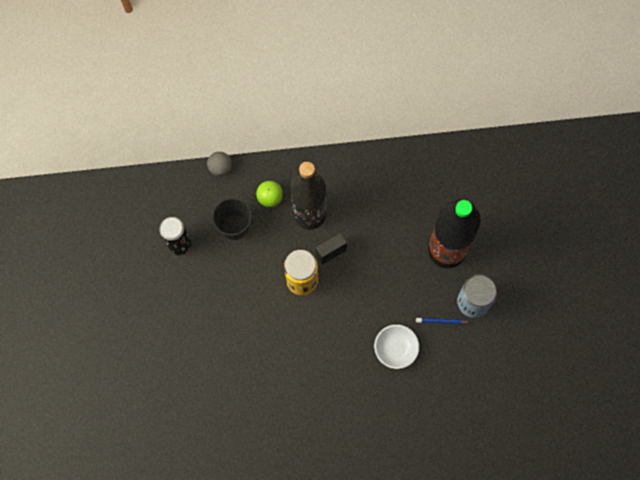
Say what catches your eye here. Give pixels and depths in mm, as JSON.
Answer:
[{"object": "bottle", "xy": [308, 198], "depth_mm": 2172}]

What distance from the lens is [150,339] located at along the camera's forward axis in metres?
2.297

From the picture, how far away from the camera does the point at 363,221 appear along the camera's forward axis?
2.369m

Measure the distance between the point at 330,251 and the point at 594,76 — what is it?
4.977 ft

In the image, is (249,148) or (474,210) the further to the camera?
(249,148)

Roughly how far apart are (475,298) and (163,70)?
162.4cm

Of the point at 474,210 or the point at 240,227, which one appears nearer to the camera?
the point at 474,210

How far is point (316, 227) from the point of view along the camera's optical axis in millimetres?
2359

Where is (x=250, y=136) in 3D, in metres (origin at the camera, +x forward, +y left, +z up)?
(3.333, 0.226, 0.336)

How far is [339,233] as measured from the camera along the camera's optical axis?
7.519 ft

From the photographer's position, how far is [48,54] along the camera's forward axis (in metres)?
3.423

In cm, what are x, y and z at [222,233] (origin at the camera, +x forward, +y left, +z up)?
(228.3, 21.7, 1.4)

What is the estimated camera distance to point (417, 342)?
2264 millimetres

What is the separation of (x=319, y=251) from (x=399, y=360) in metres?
0.299

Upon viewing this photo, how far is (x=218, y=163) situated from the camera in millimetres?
2355

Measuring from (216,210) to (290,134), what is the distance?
1.074 metres

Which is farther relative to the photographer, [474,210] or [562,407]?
[562,407]

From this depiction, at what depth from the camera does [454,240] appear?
2.122 metres
